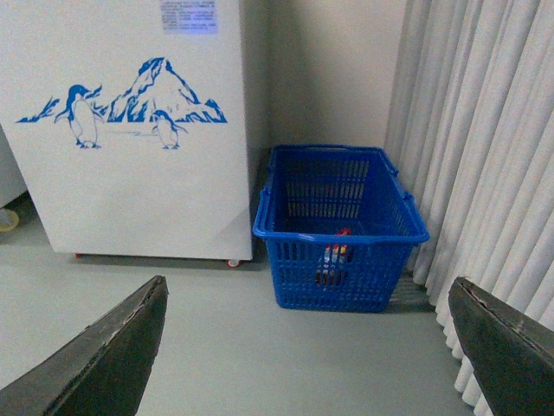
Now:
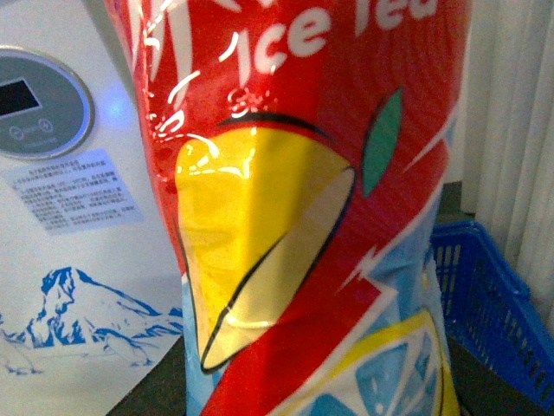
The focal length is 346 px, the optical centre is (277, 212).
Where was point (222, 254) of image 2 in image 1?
out of view
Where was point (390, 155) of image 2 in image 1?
out of view
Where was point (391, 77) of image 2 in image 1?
out of view
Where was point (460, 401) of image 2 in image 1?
on the gripper
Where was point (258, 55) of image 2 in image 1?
out of view
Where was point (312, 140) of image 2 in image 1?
out of view
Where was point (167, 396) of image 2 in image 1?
on the gripper
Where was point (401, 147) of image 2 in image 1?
out of view
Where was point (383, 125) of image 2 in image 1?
out of view
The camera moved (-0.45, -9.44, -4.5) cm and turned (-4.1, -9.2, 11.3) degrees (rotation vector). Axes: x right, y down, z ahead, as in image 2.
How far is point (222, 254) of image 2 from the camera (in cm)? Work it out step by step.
In image 1: out of view, so can't triangulate
Depth ≈ 6.1 cm
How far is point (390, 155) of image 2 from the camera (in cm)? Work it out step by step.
In image 1: out of view, so can't triangulate
Depth ≈ 6.3 cm
